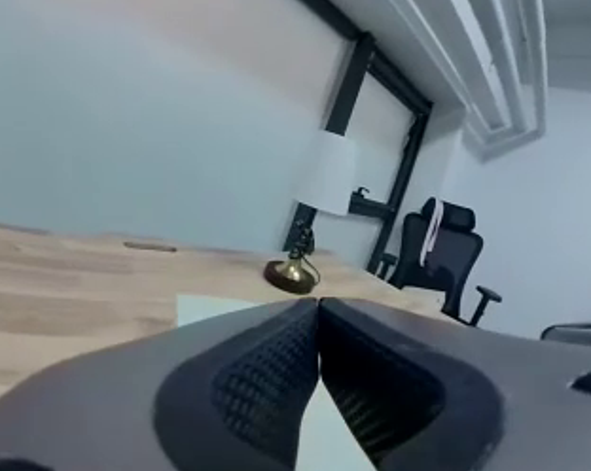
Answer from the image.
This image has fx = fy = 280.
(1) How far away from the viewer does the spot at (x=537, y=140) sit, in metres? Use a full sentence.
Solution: The camera sees the spot at (x=537, y=140) at a depth of 1.972 m.
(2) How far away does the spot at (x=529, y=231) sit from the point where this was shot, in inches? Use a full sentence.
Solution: Looking through the camera, the spot at (x=529, y=231) is about 80.9 in away.
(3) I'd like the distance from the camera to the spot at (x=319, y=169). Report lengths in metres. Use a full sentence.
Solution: From the lens, the spot at (x=319, y=169) is about 0.595 m away.
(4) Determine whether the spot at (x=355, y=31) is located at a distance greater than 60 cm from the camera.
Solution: yes
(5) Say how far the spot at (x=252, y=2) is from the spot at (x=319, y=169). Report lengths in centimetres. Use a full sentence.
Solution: Measured in 3D, the distance from the spot at (x=252, y=2) to the spot at (x=319, y=169) is 80.2 cm.
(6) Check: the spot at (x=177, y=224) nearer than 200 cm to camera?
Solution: yes
